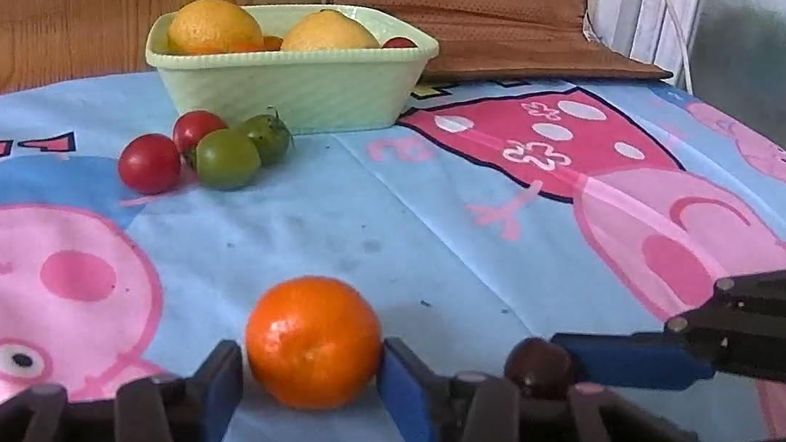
Question: How must the orange mandarin at (x=314, y=343) translate in the camera frame (left/right, up/down, forward/back) to arrive where the pale green bowl at (x=296, y=61) is? In mm, please. Use signs: + is right and up and forward.
Answer: (-10, 116, 132)

Question: I'm curious, is the orange mandarin wider than 60 mm? True or false?
Answer: False

